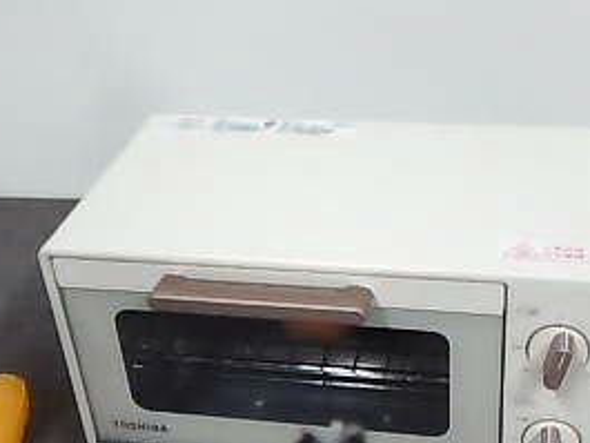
Q: Please verify whether the lens is less than 100 cm from the oven at pixel (343, 290). Answer yes or no.
A: Yes
Q: is the surface at (232, 81) nearer to camera compared to the surface at (397, 270)
Answer yes or no.
A: No
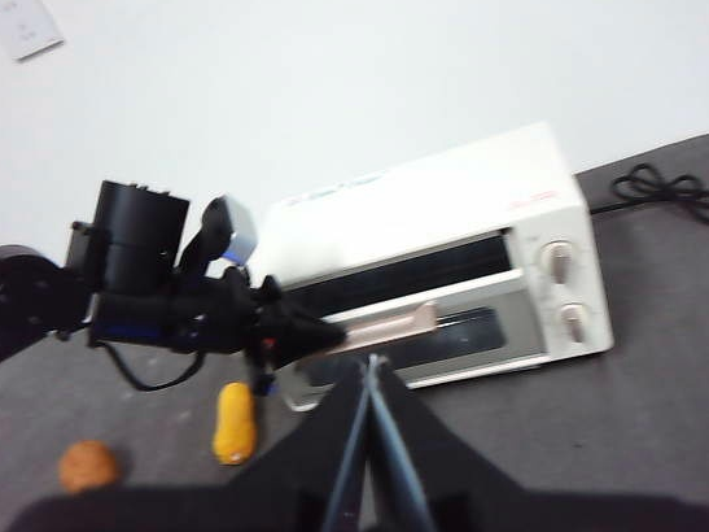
Q: Please verify whether the lens is less than 30 cm from the dark grey matte table at pixel (688, 408). Answer yes or no.
A: No
Q: is the surface at (454, 26) nearer to camera compared to the surface at (336, 469)
Answer yes or no.
A: No
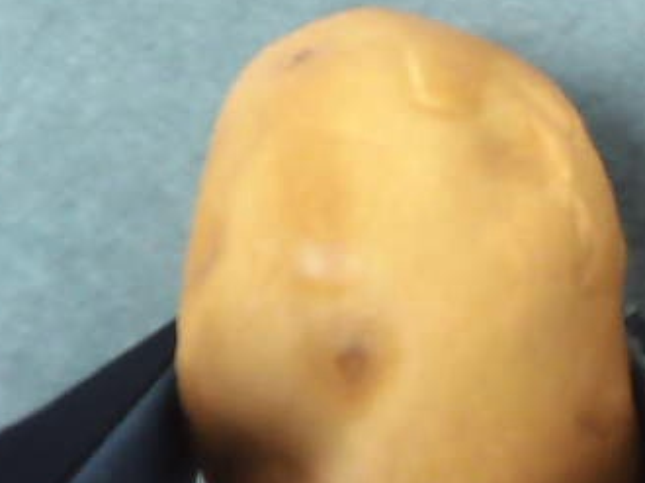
Q: Please verify whether the lens is less than 4 cm from the surface at (468, 81). Answer yes or no.
A: No
Q: is the surface at (180, 448) nearer to camera compared to the orange-brown potato at pixel (409, 317)
Answer yes or no.
A: No
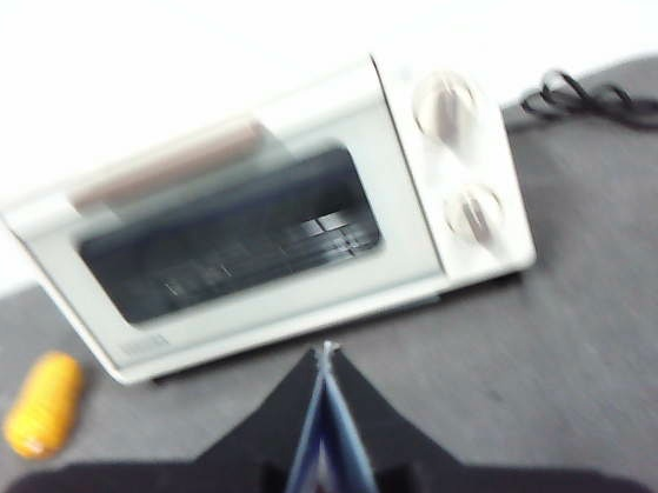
Q: Please verify whether the lens is less than 60 cm from the oven at pixel (273, 241). Answer yes or no.
A: Yes
